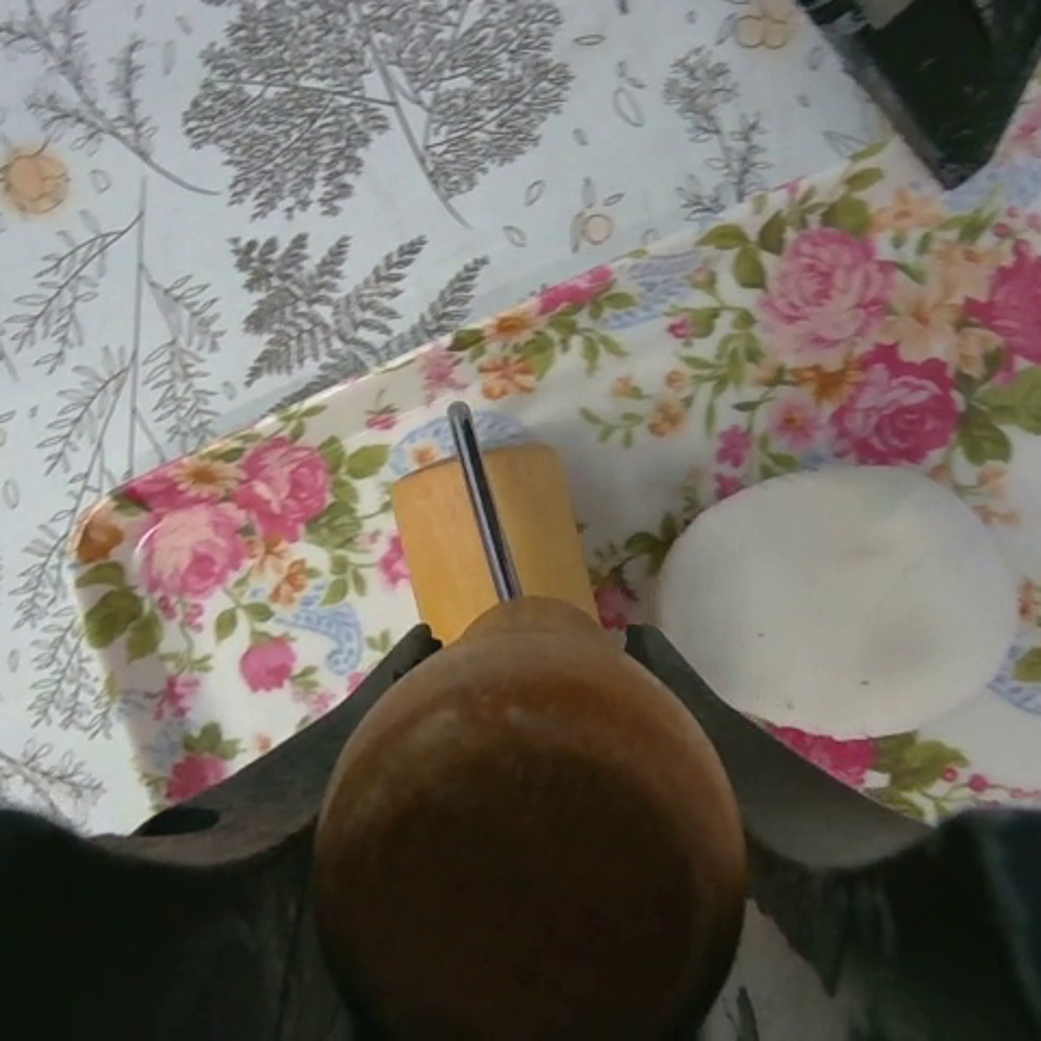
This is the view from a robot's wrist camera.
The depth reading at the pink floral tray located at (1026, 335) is 225 millimetres.
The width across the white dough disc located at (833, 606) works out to 85 millimetres.
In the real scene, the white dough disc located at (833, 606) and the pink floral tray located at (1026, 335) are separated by 80 millimetres, point to point.
